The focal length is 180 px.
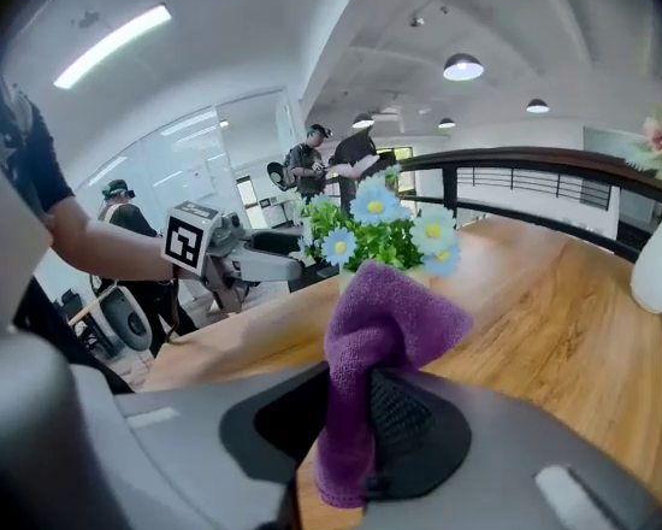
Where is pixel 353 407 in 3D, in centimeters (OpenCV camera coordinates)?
(1.1, 8.2, 8.7)

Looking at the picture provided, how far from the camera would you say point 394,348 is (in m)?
0.095

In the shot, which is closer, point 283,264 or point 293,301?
point 283,264

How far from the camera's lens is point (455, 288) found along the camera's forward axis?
0.807 ft

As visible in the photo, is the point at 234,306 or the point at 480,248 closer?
the point at 234,306

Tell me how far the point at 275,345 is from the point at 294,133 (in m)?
2.714

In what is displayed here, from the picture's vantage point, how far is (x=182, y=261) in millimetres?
195

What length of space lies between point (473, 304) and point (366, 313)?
0.210 m

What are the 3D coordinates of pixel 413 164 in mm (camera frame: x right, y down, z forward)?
(427, -542, 840)

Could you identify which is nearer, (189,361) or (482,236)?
(189,361)

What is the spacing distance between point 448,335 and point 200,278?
0.264 meters

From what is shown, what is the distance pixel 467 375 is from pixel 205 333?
0.432m

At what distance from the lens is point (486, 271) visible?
9.91 inches

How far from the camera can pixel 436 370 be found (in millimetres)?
152

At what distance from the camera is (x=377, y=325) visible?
0.098 meters

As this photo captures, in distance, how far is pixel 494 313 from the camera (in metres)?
0.180

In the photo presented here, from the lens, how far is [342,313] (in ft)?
0.342
